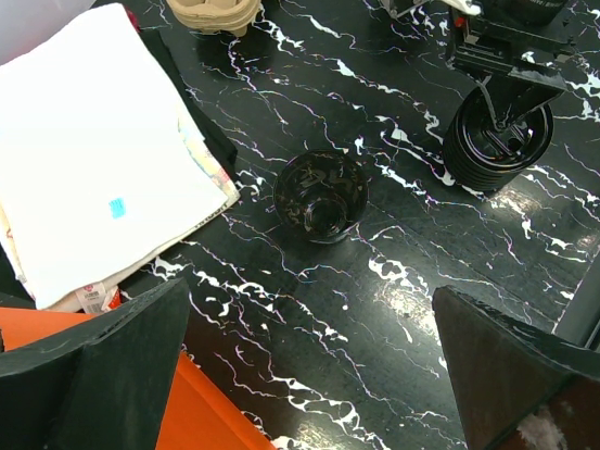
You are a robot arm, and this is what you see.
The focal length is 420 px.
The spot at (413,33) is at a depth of 53.0 cm.
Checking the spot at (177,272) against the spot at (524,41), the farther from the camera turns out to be the spot at (177,272).
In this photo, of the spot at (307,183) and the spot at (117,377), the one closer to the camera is the spot at (117,377).
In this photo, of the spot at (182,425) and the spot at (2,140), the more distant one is the spot at (2,140).
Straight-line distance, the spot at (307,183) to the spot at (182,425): 26.6 cm.
